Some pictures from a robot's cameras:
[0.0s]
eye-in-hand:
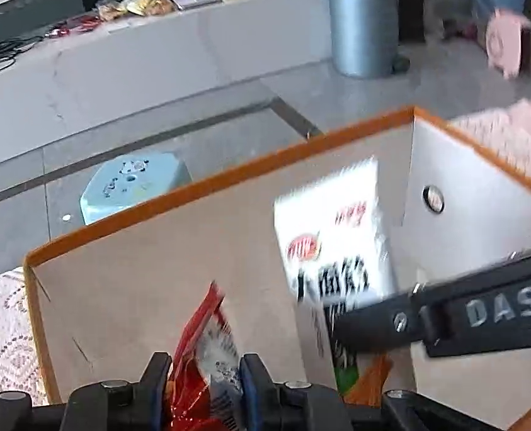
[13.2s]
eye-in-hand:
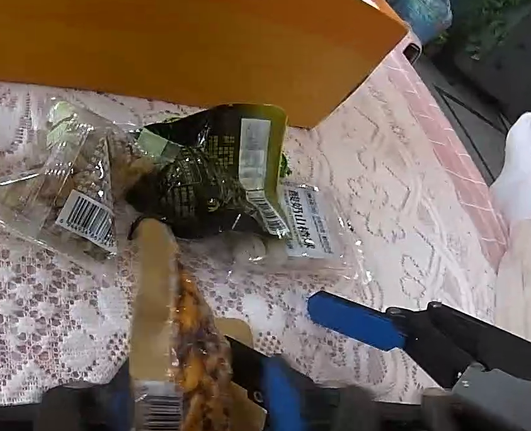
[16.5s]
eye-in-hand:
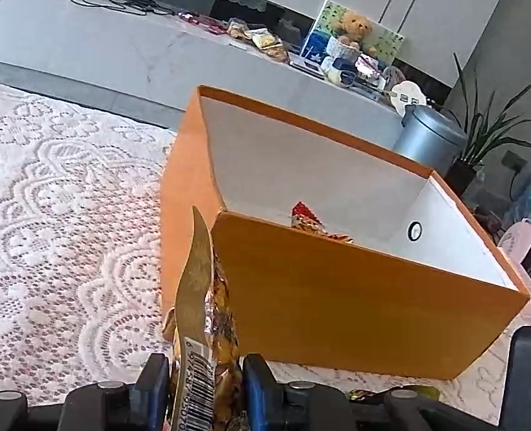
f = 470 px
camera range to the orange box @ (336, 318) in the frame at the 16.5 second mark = 0.34 m
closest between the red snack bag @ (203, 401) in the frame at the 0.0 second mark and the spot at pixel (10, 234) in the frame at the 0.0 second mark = The red snack bag @ (203, 401) in the frame at the 0.0 second mark
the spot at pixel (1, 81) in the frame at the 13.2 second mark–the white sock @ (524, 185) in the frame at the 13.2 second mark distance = 0.61 m
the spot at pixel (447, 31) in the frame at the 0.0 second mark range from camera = 1.83 m
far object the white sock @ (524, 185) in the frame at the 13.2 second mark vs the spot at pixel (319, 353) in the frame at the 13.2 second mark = The white sock @ (524, 185) in the frame at the 13.2 second mark
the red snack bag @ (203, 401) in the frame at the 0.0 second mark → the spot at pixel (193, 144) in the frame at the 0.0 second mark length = 1.23 m
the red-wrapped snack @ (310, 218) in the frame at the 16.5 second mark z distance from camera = 0.42 m
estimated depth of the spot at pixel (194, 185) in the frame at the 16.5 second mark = 0.32 m
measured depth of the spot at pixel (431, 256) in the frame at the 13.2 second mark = 0.40 m
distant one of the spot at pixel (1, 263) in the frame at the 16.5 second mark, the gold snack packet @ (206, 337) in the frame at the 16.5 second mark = The spot at pixel (1, 263) in the frame at the 16.5 second mark
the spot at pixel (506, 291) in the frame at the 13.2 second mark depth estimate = 0.41 m
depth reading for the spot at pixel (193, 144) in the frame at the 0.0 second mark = 1.30 m
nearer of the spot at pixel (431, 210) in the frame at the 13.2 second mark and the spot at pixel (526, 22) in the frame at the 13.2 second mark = The spot at pixel (431, 210) in the frame at the 13.2 second mark
